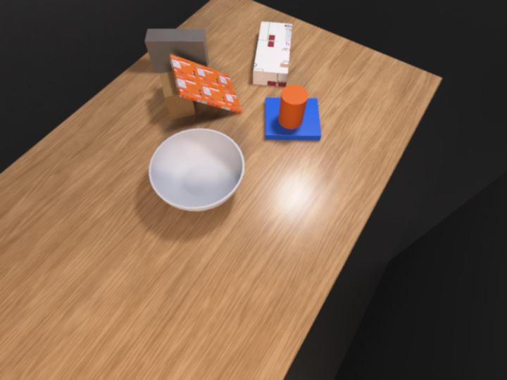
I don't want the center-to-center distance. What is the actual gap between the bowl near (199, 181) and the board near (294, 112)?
0.08 m
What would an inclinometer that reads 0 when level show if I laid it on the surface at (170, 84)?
0 deg
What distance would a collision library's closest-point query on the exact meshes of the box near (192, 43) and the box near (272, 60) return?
0.10 m
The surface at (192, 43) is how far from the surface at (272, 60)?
0.16 m
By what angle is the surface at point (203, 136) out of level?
72 deg
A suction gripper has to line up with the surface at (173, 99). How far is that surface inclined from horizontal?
89 deg
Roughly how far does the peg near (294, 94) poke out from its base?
0.06 m
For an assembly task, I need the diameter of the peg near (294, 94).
0.05 m
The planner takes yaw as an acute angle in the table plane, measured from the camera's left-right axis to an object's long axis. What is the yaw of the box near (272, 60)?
83 deg
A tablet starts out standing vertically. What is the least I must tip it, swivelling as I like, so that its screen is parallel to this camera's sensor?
61 deg
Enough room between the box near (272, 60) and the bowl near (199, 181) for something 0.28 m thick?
No
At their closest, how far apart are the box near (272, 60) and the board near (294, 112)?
0.04 m
